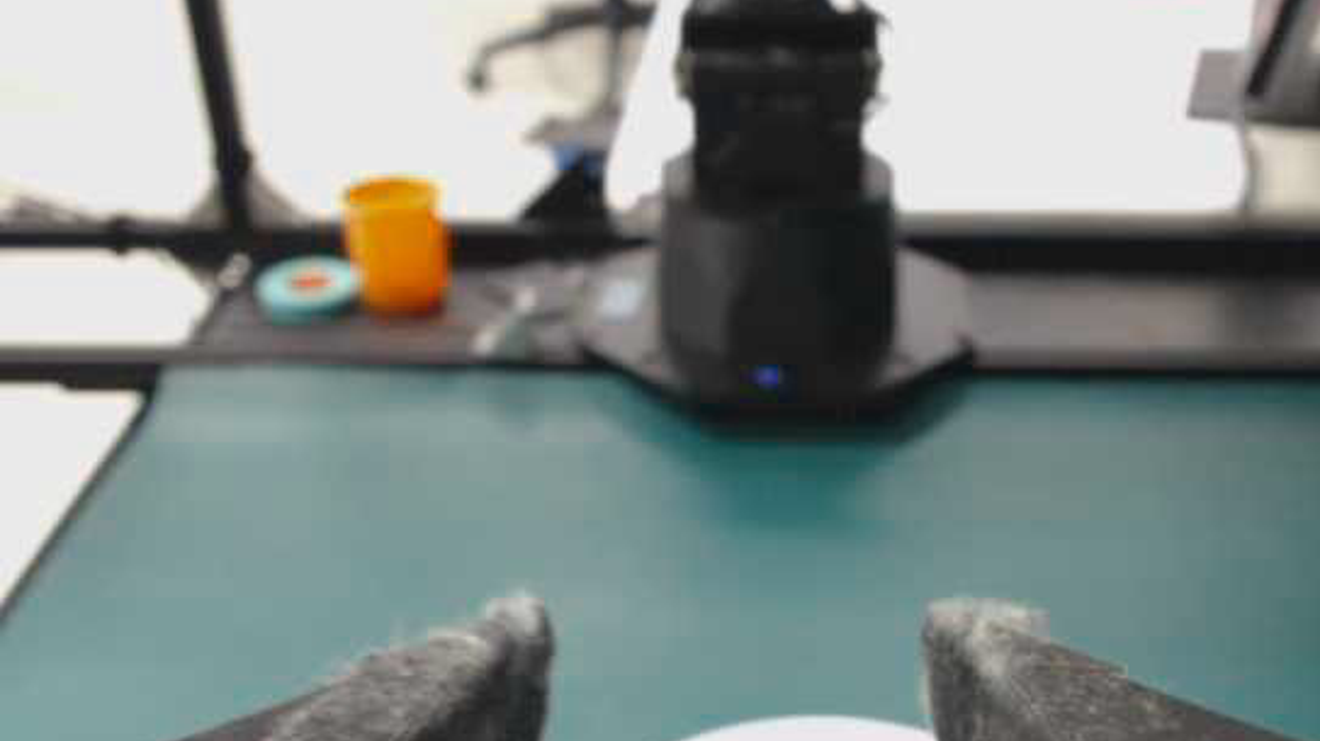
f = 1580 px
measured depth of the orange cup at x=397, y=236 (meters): 0.887
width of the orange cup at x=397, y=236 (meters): 0.056
